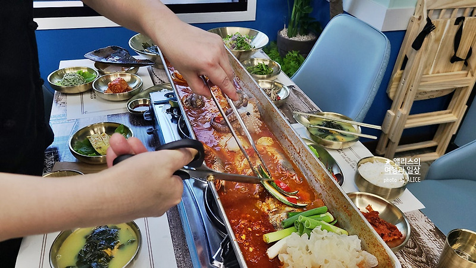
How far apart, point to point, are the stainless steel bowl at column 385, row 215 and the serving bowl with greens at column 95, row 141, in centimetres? about 55 cm
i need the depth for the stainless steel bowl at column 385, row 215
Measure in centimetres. about 71 cm
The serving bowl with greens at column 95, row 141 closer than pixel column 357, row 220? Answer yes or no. no
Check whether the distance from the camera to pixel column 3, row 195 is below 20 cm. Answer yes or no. no
